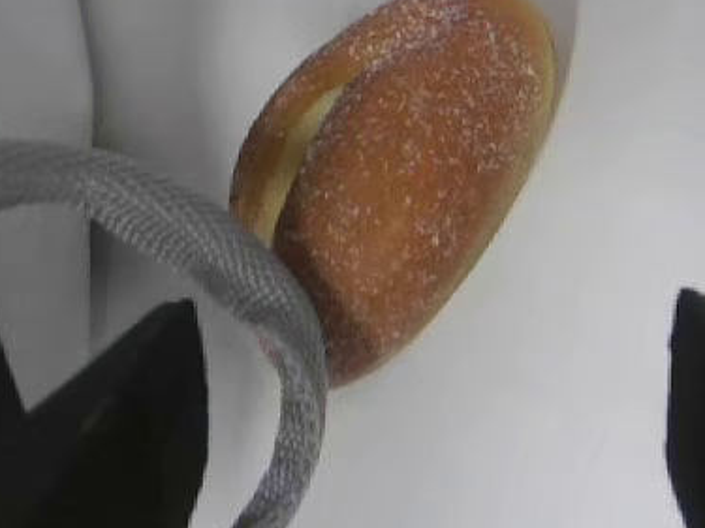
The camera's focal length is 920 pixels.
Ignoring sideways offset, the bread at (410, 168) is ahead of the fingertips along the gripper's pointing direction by 89 mm.
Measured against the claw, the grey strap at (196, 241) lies left.
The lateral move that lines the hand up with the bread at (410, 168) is 4 mm to the left.
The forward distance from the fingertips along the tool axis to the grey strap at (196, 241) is 62 mm.
